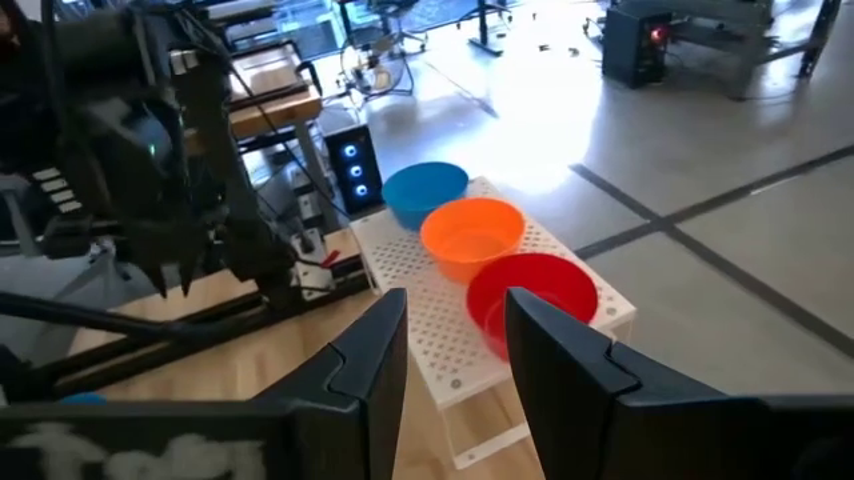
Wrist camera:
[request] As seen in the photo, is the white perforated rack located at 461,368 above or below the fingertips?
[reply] below
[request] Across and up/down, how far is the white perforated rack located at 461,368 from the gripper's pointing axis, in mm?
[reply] 23 mm to the right, 201 mm down
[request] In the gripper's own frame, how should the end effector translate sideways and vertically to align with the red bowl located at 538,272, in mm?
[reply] 105 mm to the right, 135 mm down
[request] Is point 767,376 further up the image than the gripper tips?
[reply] no
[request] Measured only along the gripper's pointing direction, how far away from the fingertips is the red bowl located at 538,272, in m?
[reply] 0.307 m
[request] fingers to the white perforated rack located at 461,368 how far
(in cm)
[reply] 31.3 cm
